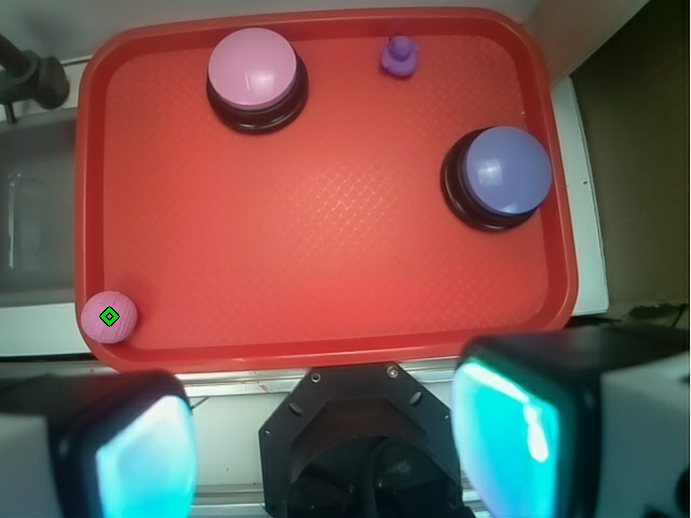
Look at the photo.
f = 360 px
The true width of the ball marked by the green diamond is 4.5cm.
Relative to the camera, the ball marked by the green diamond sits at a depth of 28.2cm.
